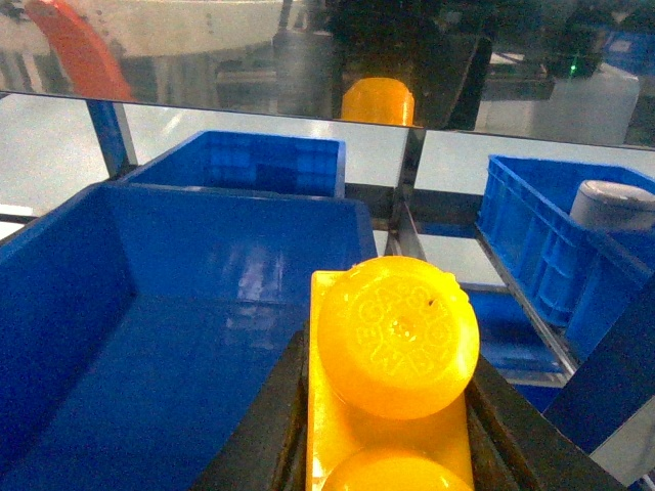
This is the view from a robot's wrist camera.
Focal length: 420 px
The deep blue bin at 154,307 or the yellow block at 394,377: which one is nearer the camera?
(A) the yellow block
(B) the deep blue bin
A
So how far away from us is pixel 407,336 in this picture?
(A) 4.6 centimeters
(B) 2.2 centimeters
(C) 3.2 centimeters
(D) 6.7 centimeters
D
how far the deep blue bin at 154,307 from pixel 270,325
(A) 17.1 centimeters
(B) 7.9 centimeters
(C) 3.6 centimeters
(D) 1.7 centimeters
A
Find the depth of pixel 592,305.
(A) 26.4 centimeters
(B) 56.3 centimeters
B
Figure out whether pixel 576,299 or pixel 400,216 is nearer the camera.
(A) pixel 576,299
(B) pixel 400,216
A
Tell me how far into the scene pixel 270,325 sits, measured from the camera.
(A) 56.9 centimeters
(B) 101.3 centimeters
A
